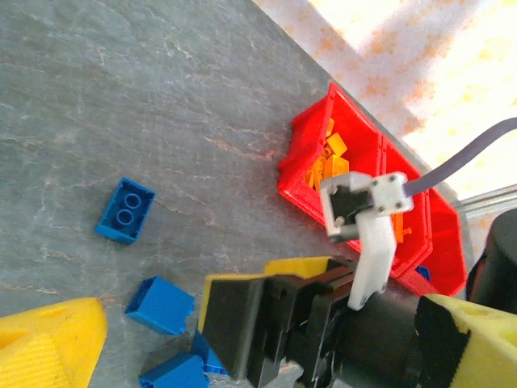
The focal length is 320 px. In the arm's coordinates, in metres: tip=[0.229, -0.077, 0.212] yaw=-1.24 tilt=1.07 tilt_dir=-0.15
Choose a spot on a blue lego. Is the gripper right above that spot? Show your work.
Blue lego: at (180, 372)
Spot straight below the gripper: (86, 330)
Error right in the image ≈ 0.066 m
Error up in the image ≈ -0.029 m
Image right, in the arm's axes = (cos(yaw), sin(yaw)) = (cos(-1.24), sin(-1.24)) = (0.325, -0.946)
Image up, in the arm's axes = (-sin(yaw), cos(yaw)) = (0.946, 0.325)
Move = error right × image right + error up × image up = 0.066 × (0.325, -0.946) + (-0.029) × (0.946, 0.325) = (-0.006, -0.072) m
Goal = tip + move = (0.229, -0.077) + (-0.006, -0.072) = (0.223, -0.149) m
Distance to move = √((-0.006)² + (-0.072)²) = 0.072 m
Lined up (within 0.02 m)? 0.072 ≥ 0.02, so no
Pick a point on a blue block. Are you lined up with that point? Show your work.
Blue block: at (123, 220)
Spot straight below the gripper: (86, 330)
Error right in the image ≈ 0.008 m
Error up in the image ≈ 0.086 m
Image right, in the arm's axes = (cos(yaw), sin(yaw)) = (cos(-1.24), sin(-1.24)) = (0.325, -0.946)
Image up, in the arm's axes = (-sin(yaw), cos(yaw)) = (0.946, 0.325)
Move = error right × image right + error up × image up = 0.008 × (0.325, -0.946) + 0.086 × (0.946, 0.325) = (0.084, 0.020) m
Goal = tip + move = (0.229, -0.077) + (0.084, 0.020) = (0.313, -0.057) m
Distance to move = √(0.084² + 0.020²) = 0.086 m
Lined up (within 0.02 m)? 0.086 ≥ 0.02, so no
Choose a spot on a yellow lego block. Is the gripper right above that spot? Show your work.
Yellow lego block: at (334, 141)
Spot straight below the gripper: (86, 330)
Error right in the image ≈ 0.286 m
Error up in the image ≈ 0.270 m
Image right, in the arm's axes = (cos(yaw), sin(yaw)) = (cos(-1.24), sin(-1.24)) = (0.325, -0.946)
Image up, in the arm's axes = (-sin(yaw), cos(yaw)) = (0.946, 0.325)
Move = error right × image right + error up × image up = 0.286 × (0.325, -0.946) + 0.270 × (0.946, 0.325) = (0.348, -0.183) m
Goal = tip + move = (0.229, -0.077) + (0.348, -0.183) = (0.577, -0.260) m
Distance to move = √(0.348² + (-0.183)²) = 0.393 m
Lined up (within 0.02 m)? 0.393 ≥ 0.02, so no
